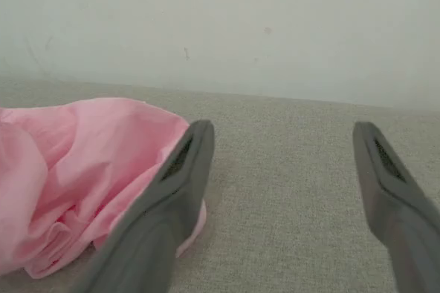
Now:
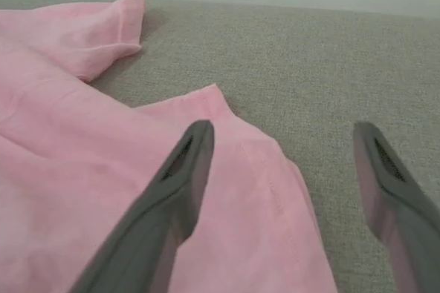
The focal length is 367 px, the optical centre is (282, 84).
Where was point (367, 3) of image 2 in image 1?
[342, 94]
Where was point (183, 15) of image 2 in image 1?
[181, 104]
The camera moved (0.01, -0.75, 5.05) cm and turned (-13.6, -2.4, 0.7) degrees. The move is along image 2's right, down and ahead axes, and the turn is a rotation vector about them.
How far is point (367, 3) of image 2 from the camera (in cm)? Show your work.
Same point in image 1: (342, 94)
Lens distortion: small
Corrected for the turn = (342, 94) rotated by (13.6, 2.4, -0.7) degrees = (359, 5)
Disparity in x = 359 - 367 = -8 px, too small to triangulate
Estimated depth ≈ 49.6 cm
